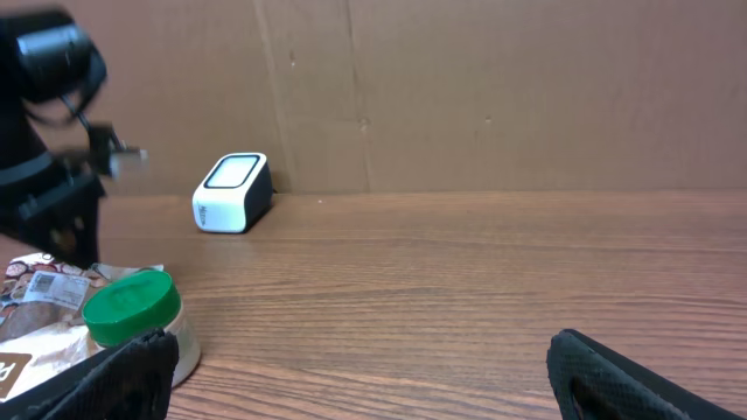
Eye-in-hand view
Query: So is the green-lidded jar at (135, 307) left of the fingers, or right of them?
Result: left
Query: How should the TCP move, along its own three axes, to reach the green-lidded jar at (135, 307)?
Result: left 7.2 in, then down 4.7 in, then forward 6.3 in
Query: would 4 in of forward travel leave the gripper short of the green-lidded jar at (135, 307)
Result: yep
